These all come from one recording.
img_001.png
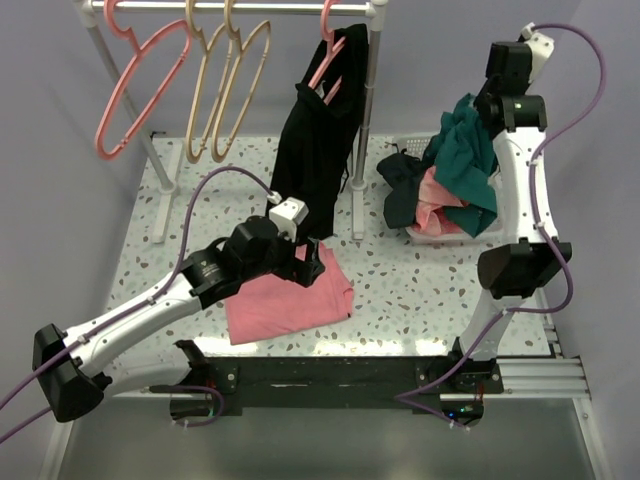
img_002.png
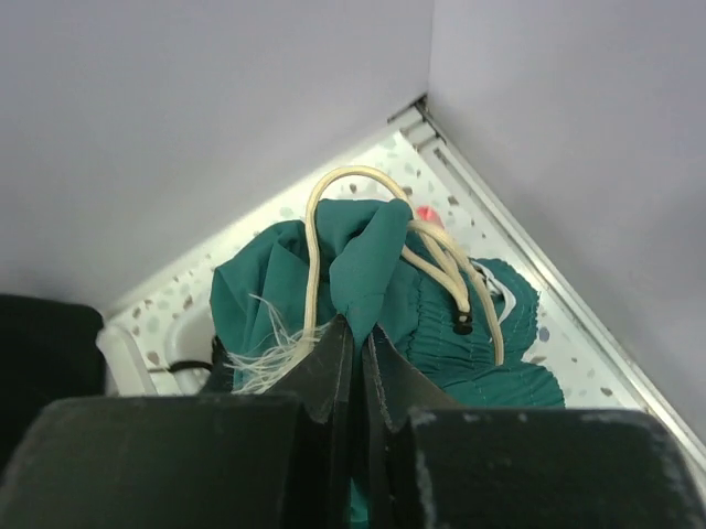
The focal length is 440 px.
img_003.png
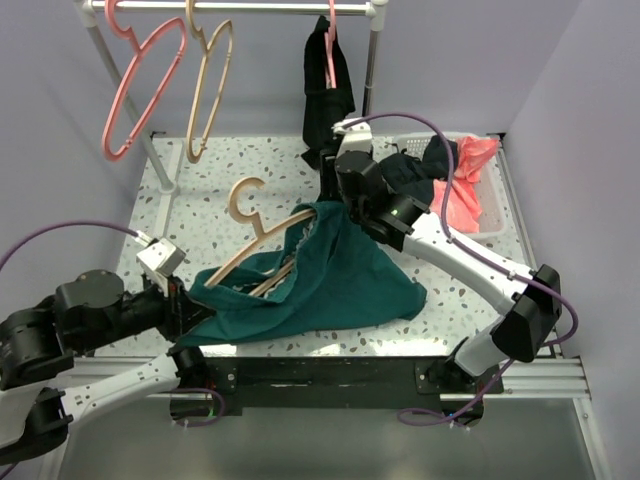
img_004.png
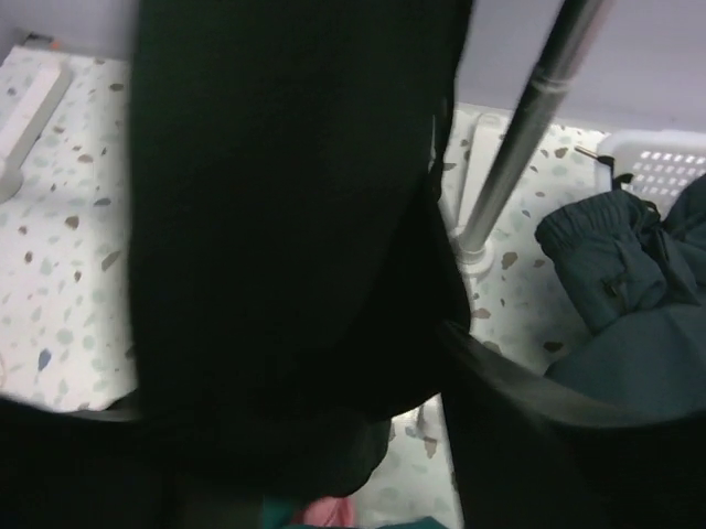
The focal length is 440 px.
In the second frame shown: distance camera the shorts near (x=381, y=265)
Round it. 14 centimeters.
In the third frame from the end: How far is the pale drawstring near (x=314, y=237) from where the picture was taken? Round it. 17 centimeters.
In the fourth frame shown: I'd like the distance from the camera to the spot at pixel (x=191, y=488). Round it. 6 centimeters.
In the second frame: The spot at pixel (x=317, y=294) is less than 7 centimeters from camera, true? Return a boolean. False
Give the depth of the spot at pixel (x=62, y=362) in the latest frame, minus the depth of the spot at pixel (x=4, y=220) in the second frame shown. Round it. 7 centimeters.
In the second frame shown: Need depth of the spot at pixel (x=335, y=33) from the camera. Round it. 41 centimeters.
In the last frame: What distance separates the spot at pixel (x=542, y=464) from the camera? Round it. 5 centimeters.
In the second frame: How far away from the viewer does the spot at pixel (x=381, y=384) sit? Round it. 9 centimeters.
